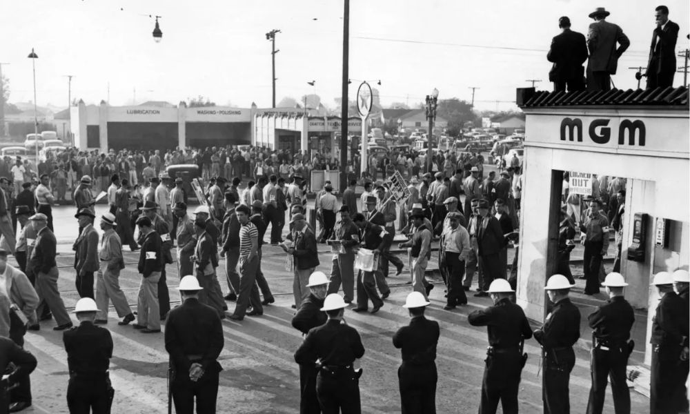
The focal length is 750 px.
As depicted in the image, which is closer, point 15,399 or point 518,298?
point 15,399

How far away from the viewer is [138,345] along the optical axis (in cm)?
1051

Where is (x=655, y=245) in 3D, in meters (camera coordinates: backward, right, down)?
(-11.85, 4.92, 0.61)

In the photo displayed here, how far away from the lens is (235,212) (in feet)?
42.0

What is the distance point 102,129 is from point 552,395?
4094cm

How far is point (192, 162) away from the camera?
117ft

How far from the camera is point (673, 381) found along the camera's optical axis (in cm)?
799

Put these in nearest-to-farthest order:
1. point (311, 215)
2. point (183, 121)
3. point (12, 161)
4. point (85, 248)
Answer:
point (85, 248)
point (311, 215)
point (12, 161)
point (183, 121)

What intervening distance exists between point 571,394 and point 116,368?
5.62m

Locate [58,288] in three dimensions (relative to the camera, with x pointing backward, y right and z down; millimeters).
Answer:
(-13664, -5230, 1483)

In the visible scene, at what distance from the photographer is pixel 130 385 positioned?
8.91 m

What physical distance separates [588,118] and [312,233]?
452cm

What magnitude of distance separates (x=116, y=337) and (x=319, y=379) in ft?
15.9

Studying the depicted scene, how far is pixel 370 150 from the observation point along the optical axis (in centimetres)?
4706

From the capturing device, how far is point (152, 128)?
50281 mm

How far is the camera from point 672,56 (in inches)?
392

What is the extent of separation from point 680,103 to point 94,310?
273 inches

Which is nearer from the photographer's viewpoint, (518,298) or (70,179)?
(518,298)

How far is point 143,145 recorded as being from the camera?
162 ft

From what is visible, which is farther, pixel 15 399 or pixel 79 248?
pixel 79 248

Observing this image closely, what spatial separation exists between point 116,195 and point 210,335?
10.7 meters

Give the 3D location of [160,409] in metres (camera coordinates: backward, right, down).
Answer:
(-8.22, -2.03, 2.23)

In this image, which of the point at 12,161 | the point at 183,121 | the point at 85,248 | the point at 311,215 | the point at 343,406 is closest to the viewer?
the point at 343,406
